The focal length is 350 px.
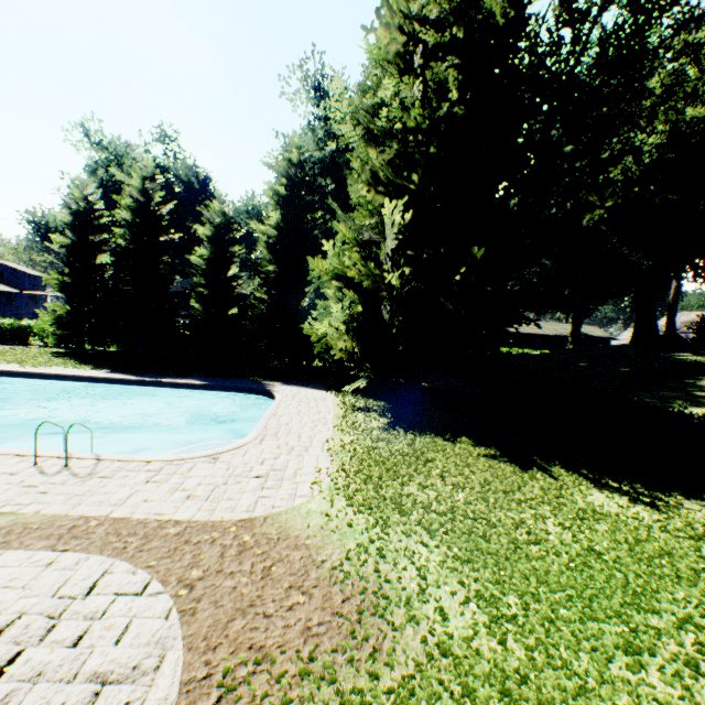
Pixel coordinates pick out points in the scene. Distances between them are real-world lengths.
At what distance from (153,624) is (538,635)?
4839 mm

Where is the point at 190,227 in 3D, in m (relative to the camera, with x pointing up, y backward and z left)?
(16.22, -45.72, 21.07)

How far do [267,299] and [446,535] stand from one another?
23.7 metres

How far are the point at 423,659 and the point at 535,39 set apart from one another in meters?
16.7

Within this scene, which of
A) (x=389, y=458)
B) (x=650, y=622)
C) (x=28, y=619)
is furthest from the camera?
(x=389, y=458)

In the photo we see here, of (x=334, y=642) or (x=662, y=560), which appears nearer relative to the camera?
(x=334, y=642)

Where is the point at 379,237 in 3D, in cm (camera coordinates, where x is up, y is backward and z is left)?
(565, -1731, -133)

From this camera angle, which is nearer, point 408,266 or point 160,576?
point 160,576

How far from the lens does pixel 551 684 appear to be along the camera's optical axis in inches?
154

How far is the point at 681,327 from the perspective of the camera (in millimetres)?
68812

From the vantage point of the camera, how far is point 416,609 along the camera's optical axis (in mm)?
4836

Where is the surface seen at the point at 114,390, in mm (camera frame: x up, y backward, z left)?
(-1978, -18344, 12411)

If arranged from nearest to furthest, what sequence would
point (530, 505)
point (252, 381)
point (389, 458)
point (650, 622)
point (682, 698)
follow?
point (682, 698) < point (650, 622) < point (530, 505) < point (389, 458) < point (252, 381)

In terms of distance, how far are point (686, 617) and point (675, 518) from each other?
12.8ft

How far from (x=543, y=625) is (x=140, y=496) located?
728 centimetres

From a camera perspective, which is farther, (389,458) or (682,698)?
(389,458)

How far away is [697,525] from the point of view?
301 inches

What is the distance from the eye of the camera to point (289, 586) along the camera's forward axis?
5074 millimetres

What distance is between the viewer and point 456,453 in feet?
36.1

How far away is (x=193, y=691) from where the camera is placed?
358 cm

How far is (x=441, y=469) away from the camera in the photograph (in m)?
9.72

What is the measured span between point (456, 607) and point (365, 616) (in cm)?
133

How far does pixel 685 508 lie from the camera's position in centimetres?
849
